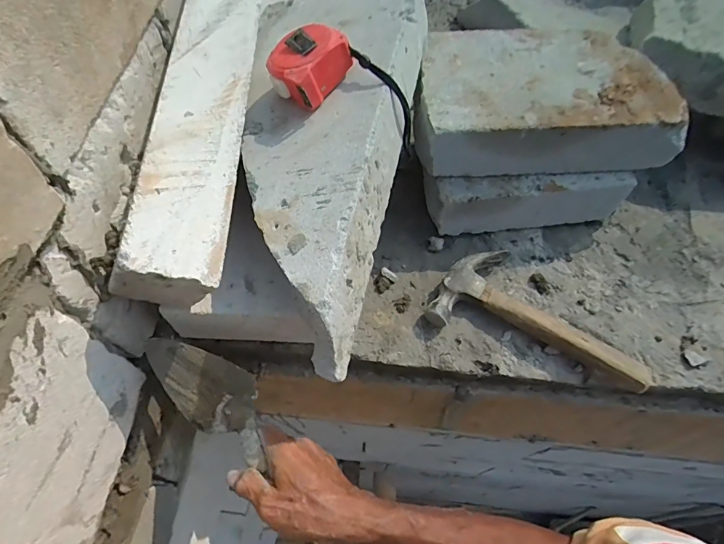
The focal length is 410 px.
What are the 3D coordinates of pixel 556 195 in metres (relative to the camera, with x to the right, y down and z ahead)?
(0.246, -0.097, 0.523)

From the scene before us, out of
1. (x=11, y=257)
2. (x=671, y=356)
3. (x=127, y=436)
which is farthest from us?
(x=671, y=356)

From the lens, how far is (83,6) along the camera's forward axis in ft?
1.115

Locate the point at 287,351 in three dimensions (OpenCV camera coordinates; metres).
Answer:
(-0.088, 0.094, 0.491)

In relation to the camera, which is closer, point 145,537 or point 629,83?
point 145,537

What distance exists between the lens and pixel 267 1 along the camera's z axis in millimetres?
570

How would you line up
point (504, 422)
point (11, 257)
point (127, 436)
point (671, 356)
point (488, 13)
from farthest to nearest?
1. point (488, 13)
2. point (504, 422)
3. point (671, 356)
4. point (127, 436)
5. point (11, 257)

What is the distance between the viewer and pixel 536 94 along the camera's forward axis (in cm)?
49.6

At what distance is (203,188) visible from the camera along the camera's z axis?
1.191ft

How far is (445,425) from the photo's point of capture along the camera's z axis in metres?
0.626

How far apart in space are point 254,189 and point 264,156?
3.9 cm

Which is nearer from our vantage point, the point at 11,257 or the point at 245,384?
the point at 11,257

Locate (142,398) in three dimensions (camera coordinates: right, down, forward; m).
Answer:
(-0.240, 0.139, 0.453)

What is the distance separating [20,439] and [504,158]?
52.9 centimetres

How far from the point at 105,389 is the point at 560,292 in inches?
20.57

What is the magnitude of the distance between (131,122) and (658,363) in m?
0.642

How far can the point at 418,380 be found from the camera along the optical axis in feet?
1.690

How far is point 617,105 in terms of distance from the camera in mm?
486

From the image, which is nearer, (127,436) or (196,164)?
(196,164)

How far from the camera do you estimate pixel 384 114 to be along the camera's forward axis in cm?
40.5

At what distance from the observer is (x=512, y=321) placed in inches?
19.38

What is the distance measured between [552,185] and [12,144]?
53.0 centimetres

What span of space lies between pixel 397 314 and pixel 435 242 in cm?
11.6
